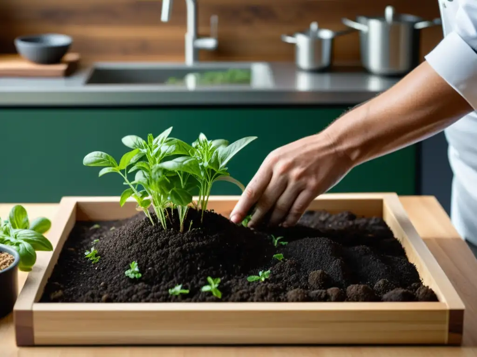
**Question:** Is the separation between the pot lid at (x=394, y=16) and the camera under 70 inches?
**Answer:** no

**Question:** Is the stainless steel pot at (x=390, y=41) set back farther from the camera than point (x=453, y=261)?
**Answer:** yes

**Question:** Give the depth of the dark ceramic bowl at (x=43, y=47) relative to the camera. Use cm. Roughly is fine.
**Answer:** 352 centimeters

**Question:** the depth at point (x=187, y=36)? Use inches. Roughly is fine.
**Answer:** 148 inches

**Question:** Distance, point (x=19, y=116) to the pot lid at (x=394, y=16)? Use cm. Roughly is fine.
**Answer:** 137 centimeters

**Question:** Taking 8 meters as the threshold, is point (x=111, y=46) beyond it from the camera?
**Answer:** no

